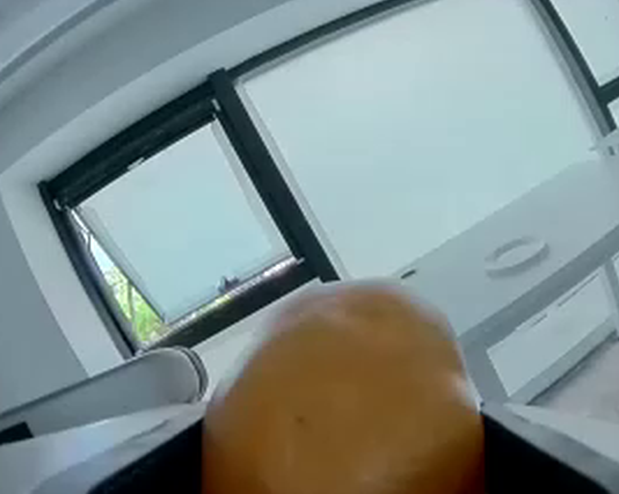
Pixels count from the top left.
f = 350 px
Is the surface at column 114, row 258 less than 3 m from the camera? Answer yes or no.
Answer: Yes
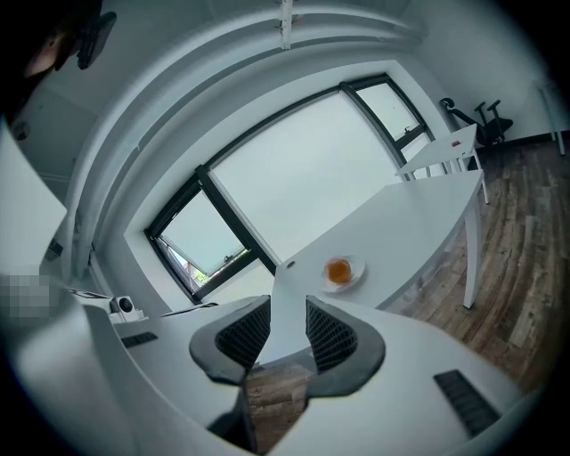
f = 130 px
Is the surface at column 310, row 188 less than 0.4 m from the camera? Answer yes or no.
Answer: No
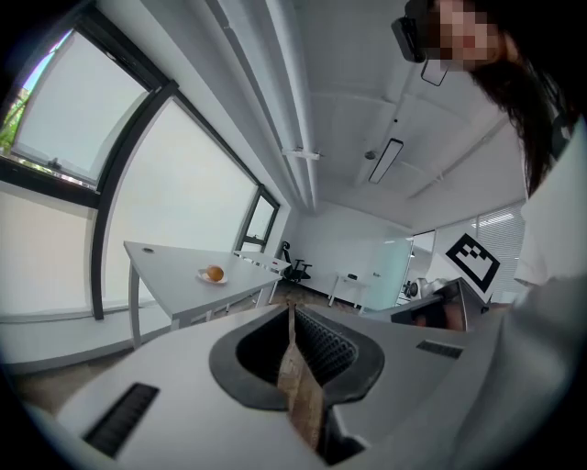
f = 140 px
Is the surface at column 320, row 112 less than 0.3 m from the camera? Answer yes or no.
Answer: No
